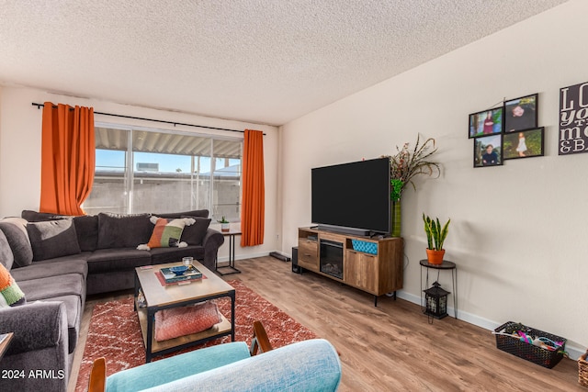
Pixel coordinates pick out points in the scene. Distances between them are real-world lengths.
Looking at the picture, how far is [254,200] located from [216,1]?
3519 millimetres

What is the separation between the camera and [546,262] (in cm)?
218

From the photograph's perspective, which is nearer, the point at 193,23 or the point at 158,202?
the point at 193,23

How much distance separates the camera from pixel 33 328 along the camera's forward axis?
4.48 feet

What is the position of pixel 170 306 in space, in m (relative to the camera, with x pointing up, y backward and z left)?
(-0.75, -1.90, 0.84)

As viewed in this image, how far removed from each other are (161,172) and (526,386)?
16.1ft

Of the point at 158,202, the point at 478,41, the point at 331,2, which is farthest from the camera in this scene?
the point at 158,202

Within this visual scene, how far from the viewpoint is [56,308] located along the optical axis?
143 centimetres

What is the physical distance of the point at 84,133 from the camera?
3.90 m

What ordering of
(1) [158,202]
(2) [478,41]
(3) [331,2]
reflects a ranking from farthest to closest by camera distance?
(1) [158,202] > (2) [478,41] > (3) [331,2]

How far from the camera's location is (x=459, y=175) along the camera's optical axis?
8.95 feet

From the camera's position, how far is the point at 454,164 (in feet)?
9.11

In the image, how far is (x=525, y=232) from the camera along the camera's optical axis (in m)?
2.28

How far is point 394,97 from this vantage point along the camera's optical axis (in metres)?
3.34

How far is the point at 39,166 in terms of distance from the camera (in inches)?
147

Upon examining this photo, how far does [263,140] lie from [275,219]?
1.58 m

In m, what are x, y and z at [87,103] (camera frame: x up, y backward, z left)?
(1.33, -4.04, 2.96)

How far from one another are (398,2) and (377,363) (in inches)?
103

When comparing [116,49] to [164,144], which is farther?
[164,144]

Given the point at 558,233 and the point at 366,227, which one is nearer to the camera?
the point at 558,233

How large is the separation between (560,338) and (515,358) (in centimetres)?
36

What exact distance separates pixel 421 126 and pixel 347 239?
1521 mm

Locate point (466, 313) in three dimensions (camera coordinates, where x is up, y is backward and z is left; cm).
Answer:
(-111, -265, -162)
